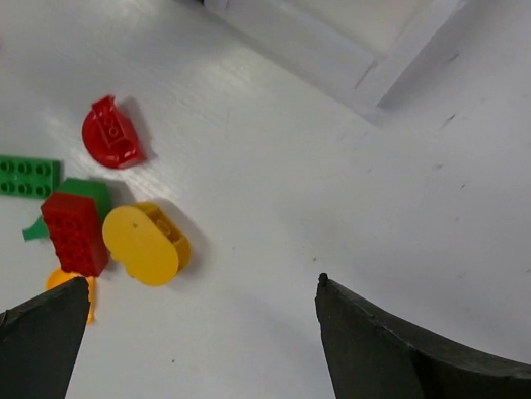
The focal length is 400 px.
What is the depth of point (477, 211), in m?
0.254
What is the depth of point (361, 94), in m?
0.230
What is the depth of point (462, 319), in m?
0.268
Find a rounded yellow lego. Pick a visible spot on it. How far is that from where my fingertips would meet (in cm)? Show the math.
Where the fingertips would meet: pixel (200, 288), depth ~ 14.9 cm
Rounded yellow lego: pixel (142, 240), depth ~ 27.5 cm
Ahead = object depth - fingertip depth = 27.5 - 14.9 = 12.6 cm
Right of the fingertips ~ -4.5 cm
Down from the fingertips ~ -1.7 cm
Distance = sqrt(ahead**2 + right**2 + down**2) = sqrt(12.6**2 + (-4.5)**2 + (-1.7)**2) = 13.5 cm
